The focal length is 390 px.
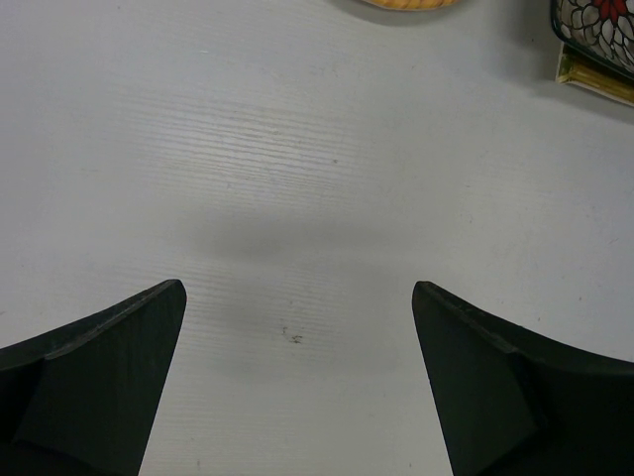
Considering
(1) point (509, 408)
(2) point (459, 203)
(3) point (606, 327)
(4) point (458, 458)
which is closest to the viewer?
(1) point (509, 408)

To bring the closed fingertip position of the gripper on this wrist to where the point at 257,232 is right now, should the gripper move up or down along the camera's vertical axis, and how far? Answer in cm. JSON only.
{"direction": "up", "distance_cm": 2.5}

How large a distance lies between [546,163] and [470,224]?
7.6 cm

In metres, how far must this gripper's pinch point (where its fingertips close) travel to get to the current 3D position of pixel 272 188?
0.129

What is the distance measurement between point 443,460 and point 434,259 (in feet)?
0.543

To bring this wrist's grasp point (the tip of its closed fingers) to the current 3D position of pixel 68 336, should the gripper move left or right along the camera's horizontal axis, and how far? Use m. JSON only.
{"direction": "left", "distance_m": 0.051}

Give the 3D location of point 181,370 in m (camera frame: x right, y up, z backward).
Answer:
(-0.092, -0.088, -0.270)

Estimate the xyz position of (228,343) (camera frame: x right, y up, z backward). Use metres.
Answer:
(-0.060, -0.070, -0.273)

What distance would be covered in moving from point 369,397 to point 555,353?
0.236 meters

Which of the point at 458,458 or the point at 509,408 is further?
the point at 458,458

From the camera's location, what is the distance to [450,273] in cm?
29.0

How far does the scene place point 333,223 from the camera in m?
0.273

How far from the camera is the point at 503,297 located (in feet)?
0.980

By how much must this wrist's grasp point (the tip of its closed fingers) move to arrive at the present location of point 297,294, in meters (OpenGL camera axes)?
(-0.005, -0.018, -0.126)

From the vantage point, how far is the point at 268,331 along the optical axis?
0.905 feet

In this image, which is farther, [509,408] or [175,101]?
[175,101]

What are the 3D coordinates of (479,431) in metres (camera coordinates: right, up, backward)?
(0.040, -0.045, -0.092)

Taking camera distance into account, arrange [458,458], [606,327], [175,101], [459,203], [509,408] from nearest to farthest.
[509,408] → [458,458] → [175,101] → [459,203] → [606,327]

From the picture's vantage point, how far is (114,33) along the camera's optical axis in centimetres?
23.9

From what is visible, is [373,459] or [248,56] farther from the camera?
[373,459]

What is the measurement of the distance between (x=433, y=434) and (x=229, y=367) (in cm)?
17.0

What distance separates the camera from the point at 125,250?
25.5 centimetres

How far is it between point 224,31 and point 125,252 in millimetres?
158

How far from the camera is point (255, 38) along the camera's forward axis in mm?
251

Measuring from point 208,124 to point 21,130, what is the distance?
0.376 ft

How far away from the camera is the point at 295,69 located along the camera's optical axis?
25.7cm

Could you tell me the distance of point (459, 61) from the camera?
0.891 ft
